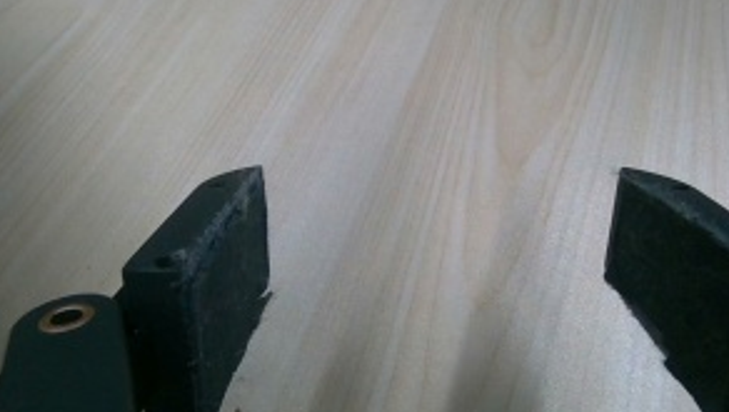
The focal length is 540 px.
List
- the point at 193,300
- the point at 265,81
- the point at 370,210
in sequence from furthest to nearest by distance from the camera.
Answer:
the point at 265,81 > the point at 370,210 > the point at 193,300

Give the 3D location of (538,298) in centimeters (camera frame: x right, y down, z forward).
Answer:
(4.4, 2.3, 13.8)

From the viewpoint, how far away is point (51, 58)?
187 millimetres

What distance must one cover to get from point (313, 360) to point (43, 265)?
0.08 meters

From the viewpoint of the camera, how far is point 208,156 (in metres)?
0.16

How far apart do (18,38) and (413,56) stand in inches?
5.47

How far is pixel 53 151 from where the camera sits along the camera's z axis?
0.17m

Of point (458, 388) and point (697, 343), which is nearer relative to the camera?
point (697, 343)

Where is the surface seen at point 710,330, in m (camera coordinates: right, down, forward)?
(0.049, 0.018, 0.076)

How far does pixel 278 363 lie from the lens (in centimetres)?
13.4

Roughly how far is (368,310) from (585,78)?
0.344 feet

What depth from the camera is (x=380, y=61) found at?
0.18m

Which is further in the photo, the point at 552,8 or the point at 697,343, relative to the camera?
the point at 552,8

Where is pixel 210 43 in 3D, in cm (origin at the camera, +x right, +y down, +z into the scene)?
(-5.3, -5.7, 18.8)

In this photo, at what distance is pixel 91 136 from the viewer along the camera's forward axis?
170 mm

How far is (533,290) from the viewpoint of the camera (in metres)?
0.14

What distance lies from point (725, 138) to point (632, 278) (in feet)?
0.31

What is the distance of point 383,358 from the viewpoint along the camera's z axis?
133mm

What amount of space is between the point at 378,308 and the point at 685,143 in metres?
0.11

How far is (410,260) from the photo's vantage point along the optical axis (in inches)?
5.70

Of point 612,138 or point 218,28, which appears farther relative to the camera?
point 218,28

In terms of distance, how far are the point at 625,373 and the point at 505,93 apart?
8.9 cm

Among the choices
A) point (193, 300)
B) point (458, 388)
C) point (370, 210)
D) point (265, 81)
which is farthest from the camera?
point (265, 81)
